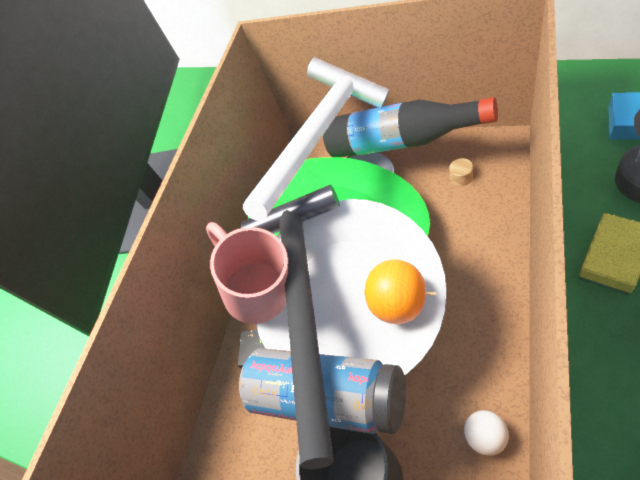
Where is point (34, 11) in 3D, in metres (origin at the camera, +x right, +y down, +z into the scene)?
(-0.354, -0.283, 0.589)

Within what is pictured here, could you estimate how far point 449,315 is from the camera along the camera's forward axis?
0.585 metres

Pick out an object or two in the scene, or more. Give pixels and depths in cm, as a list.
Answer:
- mug [249,272]: 52.3 cm
- bottle [403,125]: 61.7 cm

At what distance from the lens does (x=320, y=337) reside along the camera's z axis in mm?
505

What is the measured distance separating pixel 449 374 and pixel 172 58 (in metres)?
0.747

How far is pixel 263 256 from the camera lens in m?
0.510

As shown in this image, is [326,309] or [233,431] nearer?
[326,309]

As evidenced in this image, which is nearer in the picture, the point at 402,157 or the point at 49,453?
the point at 49,453

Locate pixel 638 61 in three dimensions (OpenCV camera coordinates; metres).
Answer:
(0.481, -0.269, 0.717)

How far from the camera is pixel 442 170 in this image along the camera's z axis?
704mm

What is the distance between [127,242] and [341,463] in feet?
1.642

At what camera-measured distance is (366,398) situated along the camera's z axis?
39.0cm

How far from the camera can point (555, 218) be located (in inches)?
14.89

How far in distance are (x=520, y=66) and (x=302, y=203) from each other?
14.10 inches

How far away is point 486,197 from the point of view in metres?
0.659

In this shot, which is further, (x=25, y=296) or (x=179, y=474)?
(x=179, y=474)

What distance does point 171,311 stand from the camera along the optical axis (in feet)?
1.786

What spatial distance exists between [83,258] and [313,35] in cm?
43.0
